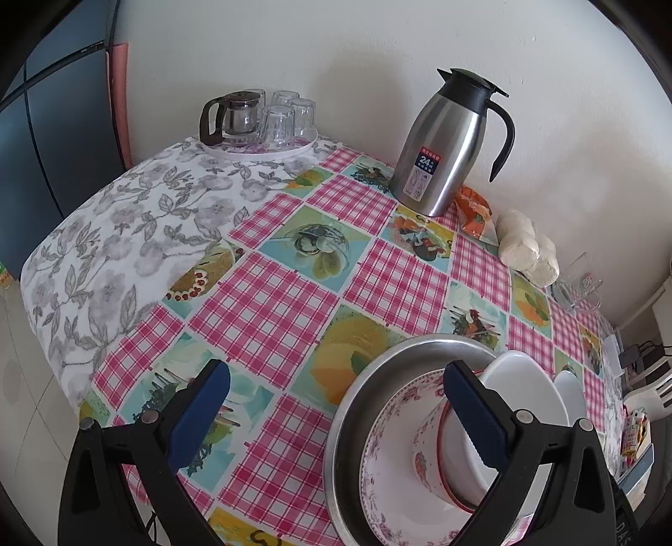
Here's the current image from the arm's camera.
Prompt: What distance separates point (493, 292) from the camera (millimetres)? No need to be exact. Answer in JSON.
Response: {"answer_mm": 358}

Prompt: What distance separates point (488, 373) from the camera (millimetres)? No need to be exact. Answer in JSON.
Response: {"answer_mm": 132}

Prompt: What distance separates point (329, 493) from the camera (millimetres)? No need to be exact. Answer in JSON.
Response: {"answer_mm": 129}

